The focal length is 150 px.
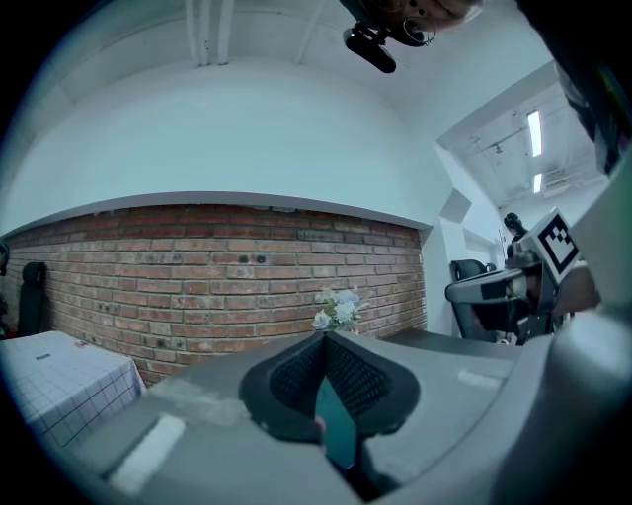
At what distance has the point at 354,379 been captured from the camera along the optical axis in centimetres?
7.1

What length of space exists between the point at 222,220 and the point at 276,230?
23.4 centimetres

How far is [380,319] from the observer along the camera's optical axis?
0.733m

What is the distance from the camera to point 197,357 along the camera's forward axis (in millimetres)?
419

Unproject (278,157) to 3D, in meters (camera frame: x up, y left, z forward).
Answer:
(0.394, 0.160, 0.528)

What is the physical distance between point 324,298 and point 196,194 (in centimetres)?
61.5

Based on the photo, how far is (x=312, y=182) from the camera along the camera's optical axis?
562mm

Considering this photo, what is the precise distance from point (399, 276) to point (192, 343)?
3.539ft

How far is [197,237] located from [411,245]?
119.1 centimetres

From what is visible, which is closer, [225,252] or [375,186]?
[225,252]

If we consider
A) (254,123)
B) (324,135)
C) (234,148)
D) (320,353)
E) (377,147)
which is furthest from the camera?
(377,147)

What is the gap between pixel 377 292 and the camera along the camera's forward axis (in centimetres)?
75.3

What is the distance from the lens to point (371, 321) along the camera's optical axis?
2.335 feet

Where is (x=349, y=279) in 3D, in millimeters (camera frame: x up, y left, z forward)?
(-121, -146, 706)

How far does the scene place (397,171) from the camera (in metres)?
0.773

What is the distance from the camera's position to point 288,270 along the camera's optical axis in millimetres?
615

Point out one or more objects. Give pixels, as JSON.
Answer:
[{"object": "teal lid", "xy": [337, 428]}]

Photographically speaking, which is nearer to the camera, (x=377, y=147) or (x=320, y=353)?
(x=320, y=353)
